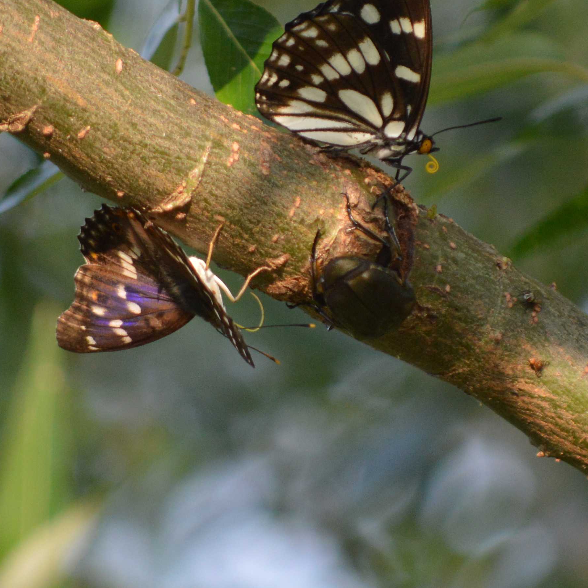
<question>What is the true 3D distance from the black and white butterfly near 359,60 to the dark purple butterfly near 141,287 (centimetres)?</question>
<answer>Approximately 8.2 cm.</answer>
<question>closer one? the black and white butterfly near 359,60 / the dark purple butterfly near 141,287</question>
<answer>The dark purple butterfly is closer.</answer>
